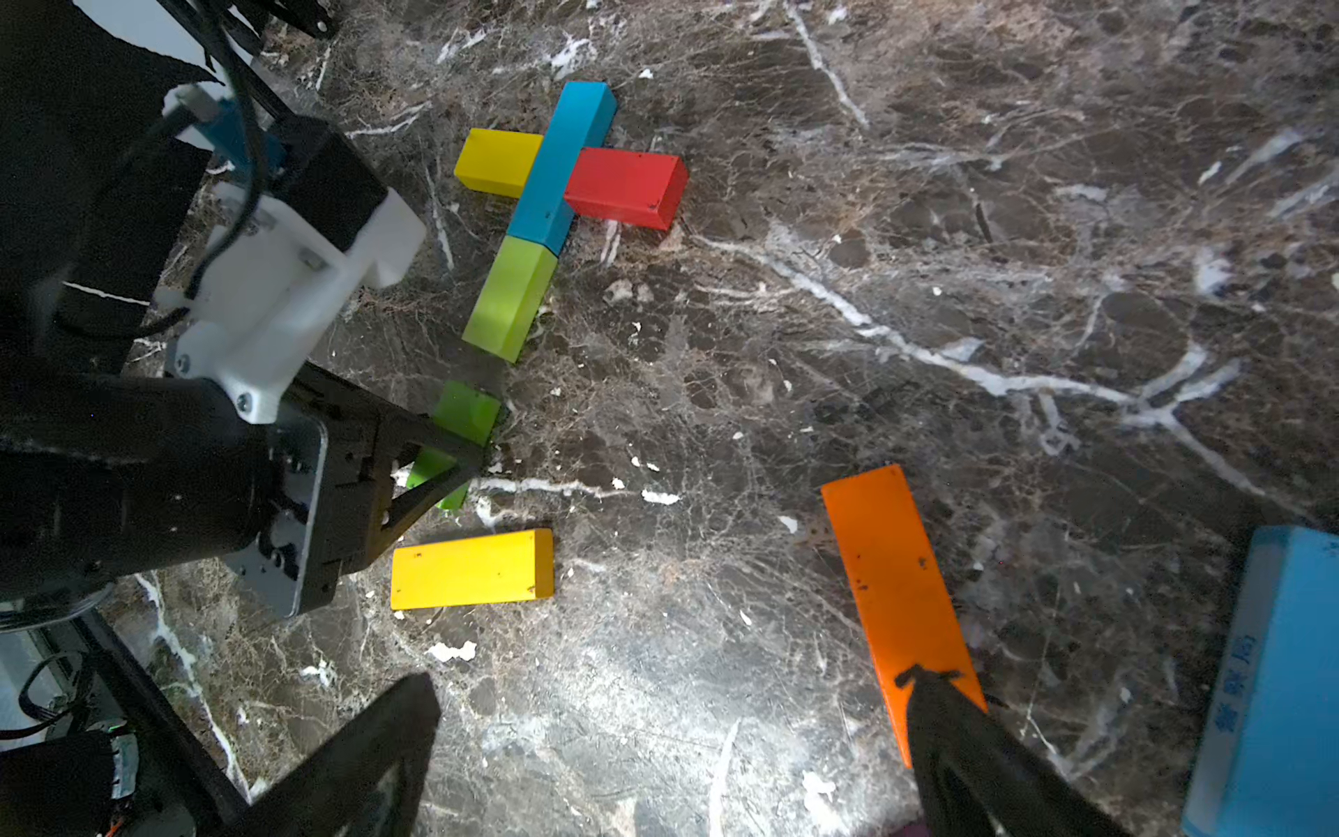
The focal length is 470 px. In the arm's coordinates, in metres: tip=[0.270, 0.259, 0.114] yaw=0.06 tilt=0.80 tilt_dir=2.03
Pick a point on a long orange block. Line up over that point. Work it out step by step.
Long orange block: pixel (904, 602)
Where the gripper would land: (762, 633)
Error right in the image: about 0.052 m
Error up in the image: about 0.013 m
Image right, in the arm's axes = (cos(yaw), sin(yaw)) = (cos(0.06), sin(0.06)) = (0.998, 0.060)
Image up, in the arm's axes = (-sin(yaw), cos(yaw)) = (-0.060, 0.998)
Move = error right * image right + error up * image up = 0.052 * (0.998, 0.060) + 0.013 * (-0.060, 0.998) = (0.051, 0.016) m
Target = tip + move = (0.270, 0.259) + (0.051, 0.016) = (0.321, 0.275) m
Length of the move = sqrt(0.051^2 + 0.016^2) = 0.053 m
Lined up already (within 0.02 m)? 0.053 >= 0.02, so no
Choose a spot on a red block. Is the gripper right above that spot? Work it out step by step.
Red block: pixel (625, 187)
Where the gripper would land: (762, 633)
Error right in the image: about -0.054 m
Error up in the image: about 0.196 m
Image right, in the arm's axes = (cos(yaw), sin(yaw)) = (cos(0.06), sin(0.06)) = (0.998, 0.060)
Image up, in the arm's axes = (-sin(yaw), cos(yaw)) = (-0.060, 0.998)
Move = error right * image right + error up * image up = -0.054 * (0.998, 0.060) + 0.196 * (-0.060, 0.998) = (-0.066, 0.192) m
Target = tip + move = (0.270, 0.259) + (-0.066, 0.192) = (0.204, 0.451) m
Length of the move = sqrt((-0.066)^2 + 0.192^2) = 0.203 m
Lined up (within 0.02 m)? 0.203 >= 0.02, so no
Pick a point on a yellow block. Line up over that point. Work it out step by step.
Yellow block: pixel (495, 568)
Where the gripper would land: (762, 633)
Error right in the image: about -0.121 m
Error up in the image: about 0.022 m
Image right, in the arm's axes = (cos(yaw), sin(yaw)) = (cos(0.06), sin(0.06)) = (0.998, 0.060)
Image up, in the arm's axes = (-sin(yaw), cos(yaw)) = (-0.060, 0.998)
Move = error right * image right + error up * image up = -0.121 * (0.998, 0.060) + 0.022 * (-0.060, 0.998) = (-0.122, 0.015) m
Target = tip + move = (0.270, 0.259) + (-0.122, 0.015) = (0.148, 0.274) m
Length of the move = sqrt((-0.122)^2 + 0.015^2) = 0.123 m
Lined up already (within 0.02 m)? 0.123 >= 0.02, so no
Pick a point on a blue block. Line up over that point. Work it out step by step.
Blue block: pixel (583, 117)
Where the gripper would land: (762, 633)
Error right in the image: about -0.079 m
Error up in the image: about 0.244 m
Image right, in the arm's axes = (cos(yaw), sin(yaw)) = (cos(0.06), sin(0.06)) = (0.998, 0.060)
Image up, in the arm's axes = (-sin(yaw), cos(yaw)) = (-0.060, 0.998)
Move = error right * image right + error up * image up = -0.079 * (0.998, 0.060) + 0.244 * (-0.060, 0.998) = (-0.093, 0.239) m
Target = tip + move = (0.270, 0.259) + (-0.093, 0.239) = (0.177, 0.498) m
Length of the move = sqrt((-0.093)^2 + 0.239^2) = 0.256 m
Lined up already (within 0.02 m)? 0.256 >= 0.02, so no
